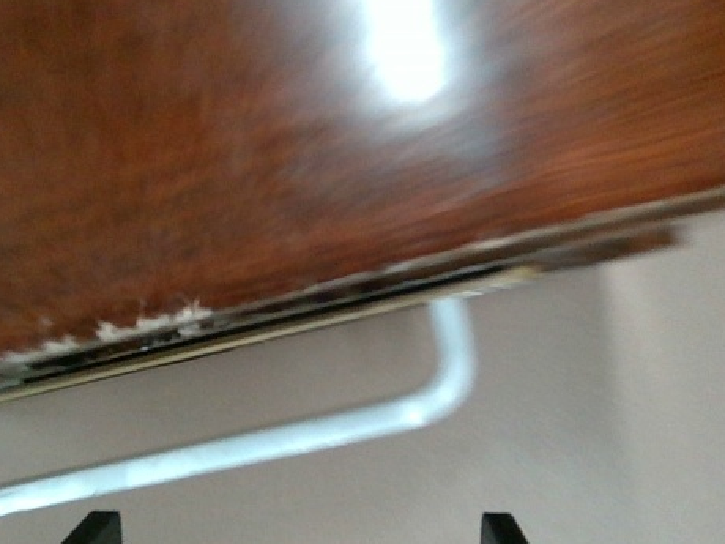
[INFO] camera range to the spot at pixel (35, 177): 0.106 m
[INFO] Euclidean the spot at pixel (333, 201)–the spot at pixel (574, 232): 0.041 m
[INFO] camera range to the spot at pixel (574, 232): 0.104 m
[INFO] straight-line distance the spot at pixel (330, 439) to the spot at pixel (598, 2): 0.117 m
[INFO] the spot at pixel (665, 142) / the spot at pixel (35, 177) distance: 0.107 m
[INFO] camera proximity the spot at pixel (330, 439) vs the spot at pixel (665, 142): the spot at pixel (665, 142)
